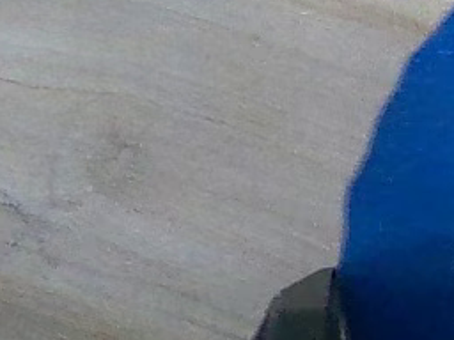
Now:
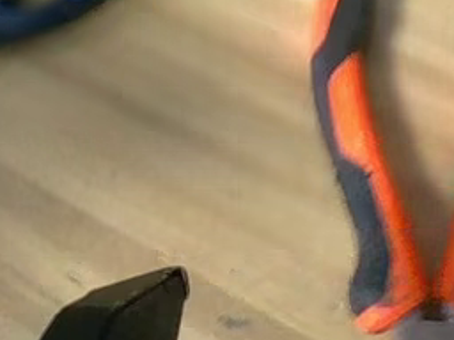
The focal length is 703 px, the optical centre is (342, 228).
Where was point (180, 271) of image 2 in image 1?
on the gripper
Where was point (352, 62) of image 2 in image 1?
out of view
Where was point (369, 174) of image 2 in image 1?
out of view
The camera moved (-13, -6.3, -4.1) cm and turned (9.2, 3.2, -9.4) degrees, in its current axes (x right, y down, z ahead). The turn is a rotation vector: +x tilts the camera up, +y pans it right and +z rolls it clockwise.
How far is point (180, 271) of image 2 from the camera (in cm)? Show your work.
Same point in image 1: it moves with the camera, so can't triangulate
Depth by eye ≈ 10.0 cm
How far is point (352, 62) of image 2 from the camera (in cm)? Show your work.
Same point in image 1: out of view, so can't triangulate
Depth by eye ≈ 17.4 cm
